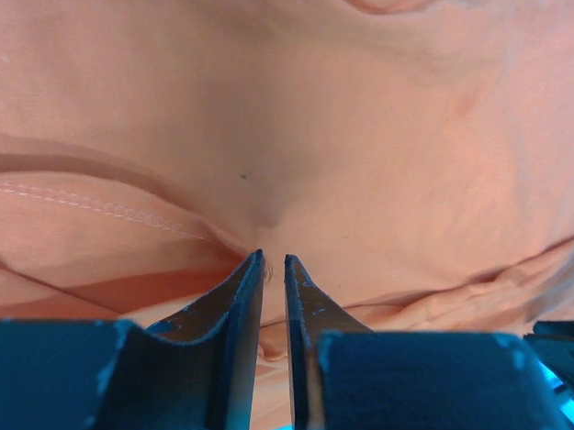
- Depth of the spot at pixel (85, 347) from the viewer?
- 1.5 inches
- The spot at pixel (490, 170) from the spot at pixel (224, 169), distance?
- 6.3 inches
- Can you tell how far the spot at pixel (317, 77) is from the camera?
- 5.5 inches
